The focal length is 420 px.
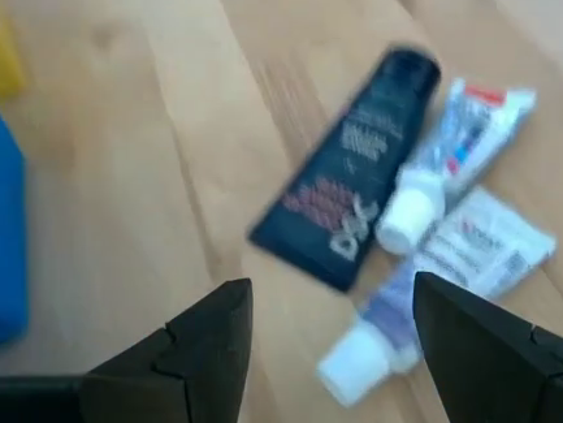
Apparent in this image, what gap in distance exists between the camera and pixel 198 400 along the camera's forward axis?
6.4 centimetres

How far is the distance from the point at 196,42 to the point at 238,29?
24mm

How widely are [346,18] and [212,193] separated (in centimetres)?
12.9

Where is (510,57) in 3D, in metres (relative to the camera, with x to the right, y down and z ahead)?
(0.115, -0.077, 0.207)

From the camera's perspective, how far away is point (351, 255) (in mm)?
158

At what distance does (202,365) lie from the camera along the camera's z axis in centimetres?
6.5

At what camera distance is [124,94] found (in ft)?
0.726

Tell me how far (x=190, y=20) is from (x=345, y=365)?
0.209m

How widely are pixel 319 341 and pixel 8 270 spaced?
0.375 ft

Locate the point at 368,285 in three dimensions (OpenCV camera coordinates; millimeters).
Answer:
(33, 28, 158)

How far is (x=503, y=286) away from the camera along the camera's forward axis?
143mm

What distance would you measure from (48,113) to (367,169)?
0.167m

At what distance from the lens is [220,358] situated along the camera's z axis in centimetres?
7.5

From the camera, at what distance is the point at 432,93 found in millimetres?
177

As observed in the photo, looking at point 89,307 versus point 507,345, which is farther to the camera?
point 89,307

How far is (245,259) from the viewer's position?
0.552 feet

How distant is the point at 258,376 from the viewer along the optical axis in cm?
14.6

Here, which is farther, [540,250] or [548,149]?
[548,149]

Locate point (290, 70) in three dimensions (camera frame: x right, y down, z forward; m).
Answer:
(0.005, -0.072, 0.217)

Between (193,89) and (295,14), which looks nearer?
(193,89)

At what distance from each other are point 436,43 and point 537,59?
5.0 centimetres

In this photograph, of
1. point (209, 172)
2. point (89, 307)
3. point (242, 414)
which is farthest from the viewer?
point (209, 172)

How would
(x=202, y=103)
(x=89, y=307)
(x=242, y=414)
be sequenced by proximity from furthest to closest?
(x=202, y=103) → (x=89, y=307) → (x=242, y=414)
